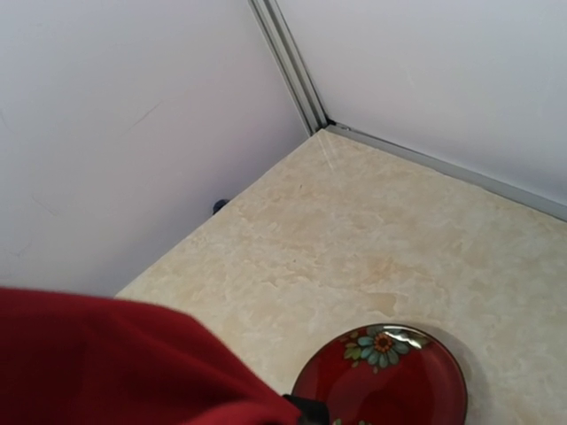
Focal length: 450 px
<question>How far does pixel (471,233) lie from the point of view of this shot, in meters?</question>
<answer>about 0.479 meters</answer>
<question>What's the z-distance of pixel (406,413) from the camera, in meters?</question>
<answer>about 0.362 meters</answer>
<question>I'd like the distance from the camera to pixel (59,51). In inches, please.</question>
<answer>about 21.4 inches</answer>
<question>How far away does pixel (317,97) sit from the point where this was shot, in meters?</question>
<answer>about 0.773 meters</answer>
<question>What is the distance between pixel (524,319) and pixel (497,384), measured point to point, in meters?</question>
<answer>about 0.070 meters</answer>
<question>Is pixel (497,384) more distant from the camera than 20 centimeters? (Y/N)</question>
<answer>Y</answer>
